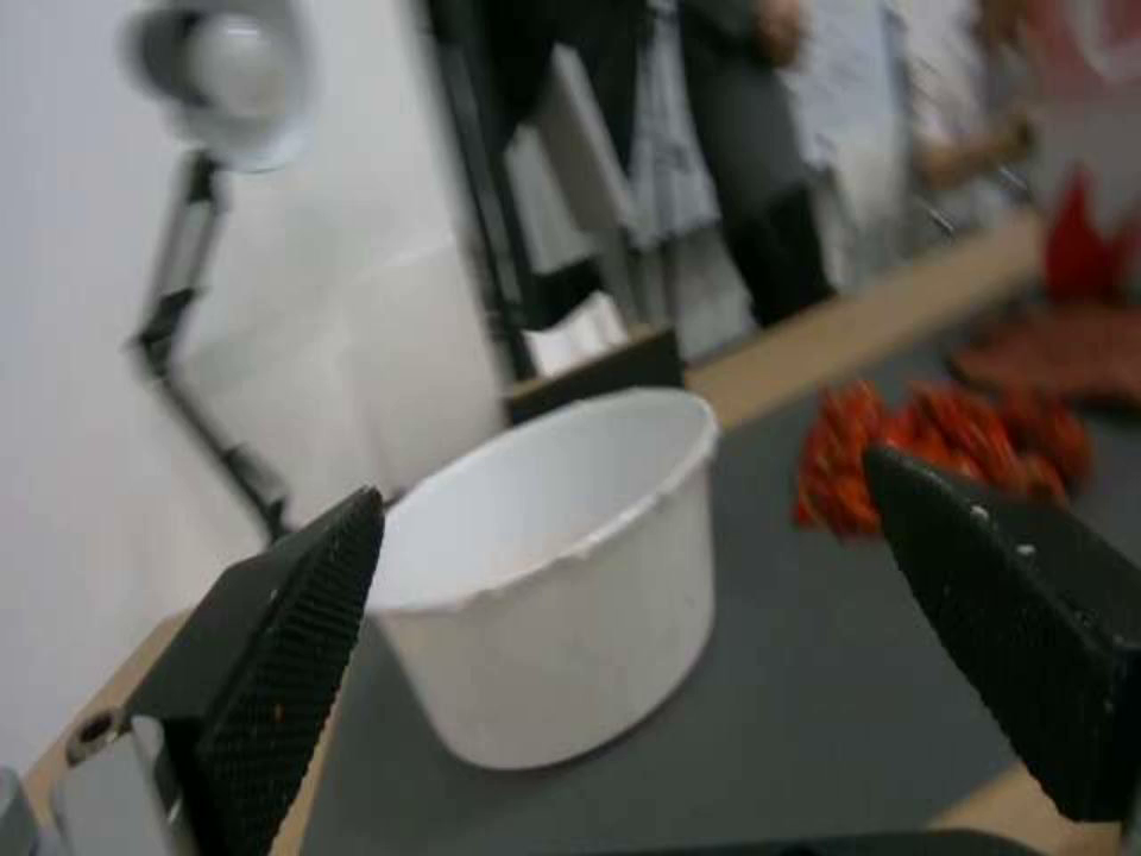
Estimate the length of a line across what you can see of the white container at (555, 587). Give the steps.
True span ≈ 17.9 cm
Edge pixels: (405, 671), (708, 502)
Apparent span = sqrt((708 - 405)^2 + (671 - 502)^2) = 347 px
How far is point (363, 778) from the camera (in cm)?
34.4
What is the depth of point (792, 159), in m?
1.620
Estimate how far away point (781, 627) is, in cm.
32.0
